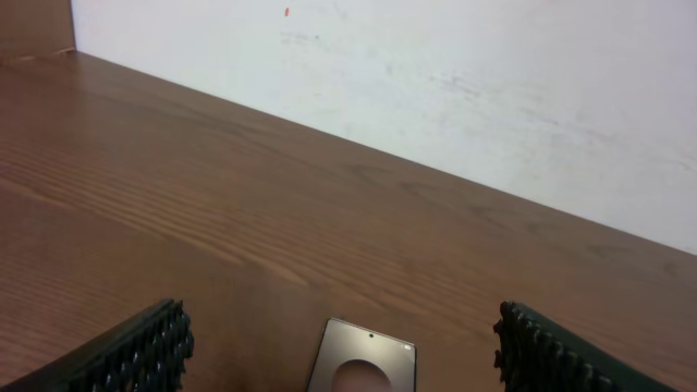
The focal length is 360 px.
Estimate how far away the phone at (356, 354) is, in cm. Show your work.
Actual size ≈ 7.9 cm
Endpoints: (316, 354), (416, 354)
Apparent size = 416 − 316 = 100 px
Distance = focal length × actual size ÷ apparent size = 360 × 7.9 ÷ 100 = 28.4 cm
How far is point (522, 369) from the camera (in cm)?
8.5
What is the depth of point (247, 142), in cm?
49.2
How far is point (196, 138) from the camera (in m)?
0.461
